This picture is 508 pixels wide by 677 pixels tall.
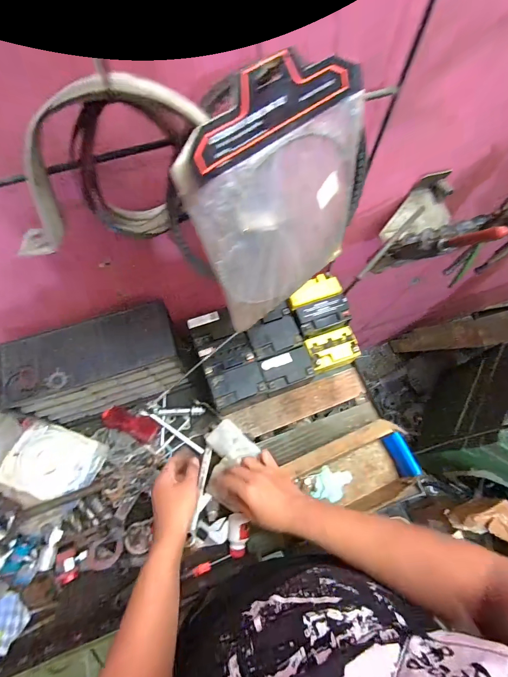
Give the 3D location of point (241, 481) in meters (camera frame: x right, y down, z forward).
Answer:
(-0.020, 0.225, 0.503)

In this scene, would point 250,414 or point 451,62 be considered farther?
point 250,414

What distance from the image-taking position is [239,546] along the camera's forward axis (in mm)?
604

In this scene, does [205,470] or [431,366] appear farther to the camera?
[431,366]

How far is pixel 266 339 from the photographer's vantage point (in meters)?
0.70

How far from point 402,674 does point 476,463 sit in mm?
1002

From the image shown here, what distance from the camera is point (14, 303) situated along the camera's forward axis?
0.58 metres

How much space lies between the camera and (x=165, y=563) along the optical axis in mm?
419

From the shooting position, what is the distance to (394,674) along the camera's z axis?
0.757 ft

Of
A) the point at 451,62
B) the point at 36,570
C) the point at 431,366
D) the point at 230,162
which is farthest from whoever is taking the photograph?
the point at 431,366

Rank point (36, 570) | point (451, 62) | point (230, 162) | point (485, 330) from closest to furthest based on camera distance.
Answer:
point (230, 162)
point (451, 62)
point (36, 570)
point (485, 330)

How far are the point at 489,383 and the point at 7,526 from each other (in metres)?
1.40

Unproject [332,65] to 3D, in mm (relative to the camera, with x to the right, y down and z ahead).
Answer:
(72, -250, 293)

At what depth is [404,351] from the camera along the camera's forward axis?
149.1cm

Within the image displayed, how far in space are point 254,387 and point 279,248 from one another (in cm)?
35.2

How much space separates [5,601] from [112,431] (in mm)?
318

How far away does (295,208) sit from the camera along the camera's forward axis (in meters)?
0.34

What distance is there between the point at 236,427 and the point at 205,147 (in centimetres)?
55.1

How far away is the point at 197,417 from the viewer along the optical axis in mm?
708

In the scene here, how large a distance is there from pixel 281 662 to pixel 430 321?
139.4 centimetres

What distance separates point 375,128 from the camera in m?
0.43

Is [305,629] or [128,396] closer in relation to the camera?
[305,629]

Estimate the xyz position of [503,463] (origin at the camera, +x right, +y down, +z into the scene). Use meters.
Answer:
(0.736, 0.369, 0.940)
